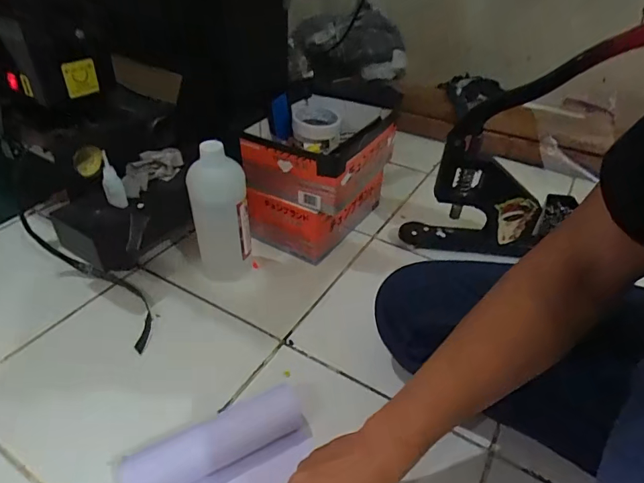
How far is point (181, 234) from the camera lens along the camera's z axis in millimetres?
802

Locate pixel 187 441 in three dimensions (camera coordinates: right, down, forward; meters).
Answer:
(-0.147, 0.218, 0.476)

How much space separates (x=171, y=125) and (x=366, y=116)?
36.4 cm

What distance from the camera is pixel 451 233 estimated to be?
2.612ft

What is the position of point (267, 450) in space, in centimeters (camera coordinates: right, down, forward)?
(-6.3, 24.0, 50.0)

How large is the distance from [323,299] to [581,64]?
0.50m

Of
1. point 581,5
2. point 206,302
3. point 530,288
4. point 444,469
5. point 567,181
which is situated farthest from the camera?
point 581,5

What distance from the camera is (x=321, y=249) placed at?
0.77 metres

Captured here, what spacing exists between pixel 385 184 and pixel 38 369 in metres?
0.72

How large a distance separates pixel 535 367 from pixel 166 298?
53.3 cm

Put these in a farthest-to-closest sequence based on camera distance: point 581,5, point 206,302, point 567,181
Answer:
point 581,5 > point 567,181 > point 206,302

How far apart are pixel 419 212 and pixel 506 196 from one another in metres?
0.19

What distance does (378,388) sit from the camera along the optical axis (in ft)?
1.89

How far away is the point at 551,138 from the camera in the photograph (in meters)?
1.05

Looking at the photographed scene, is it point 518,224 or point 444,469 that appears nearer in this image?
point 444,469

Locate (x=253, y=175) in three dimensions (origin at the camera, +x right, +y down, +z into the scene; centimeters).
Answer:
(-11.3, -11.0, 72.5)

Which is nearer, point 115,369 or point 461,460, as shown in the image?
point 461,460

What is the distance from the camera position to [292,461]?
0.51 m

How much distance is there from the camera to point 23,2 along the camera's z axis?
21.77 inches

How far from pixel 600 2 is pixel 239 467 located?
1.67 m

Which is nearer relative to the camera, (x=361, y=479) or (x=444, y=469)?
(x=361, y=479)

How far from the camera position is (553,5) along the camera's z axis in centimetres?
136.8

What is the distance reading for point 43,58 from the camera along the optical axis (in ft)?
2.04
